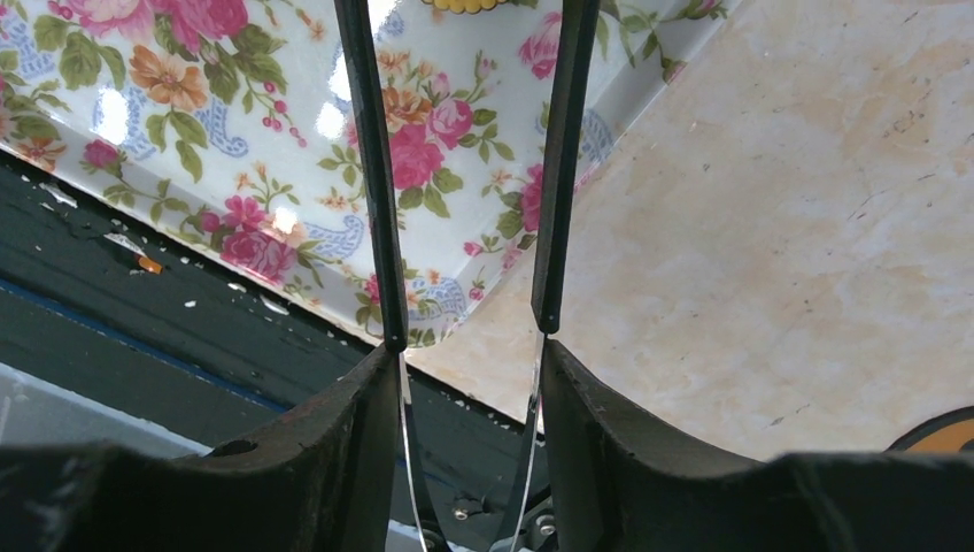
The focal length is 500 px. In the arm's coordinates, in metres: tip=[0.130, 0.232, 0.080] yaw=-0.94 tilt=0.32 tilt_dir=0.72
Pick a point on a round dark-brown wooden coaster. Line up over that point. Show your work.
Round dark-brown wooden coaster: at (944, 434)
Going straight down, the gripper lands at: (481, 250)
Gap right in the picture ≈ 0.247 m
Gap up in the picture ≈ -0.110 m
Picture right, in the arm's axes = (cos(yaw), sin(yaw)) = (cos(-0.94), sin(-0.94)) = (0.590, -0.808)
Picture up, in the arm's axes = (-sin(yaw), cos(yaw)) = (0.808, 0.590)
Move = gap right × picture right + gap up × picture up = 0.247 × (0.590, -0.808) + (-0.110) × (0.808, 0.590) = (0.057, -0.264) m
Target = tip + move = (0.130, 0.232) + (0.057, -0.264) = (0.187, -0.032) m
Distance to move = √(0.057² + (-0.264)²) = 0.270 m
Already lined up (within 0.02 m)? 0.270 ≥ 0.02, so no
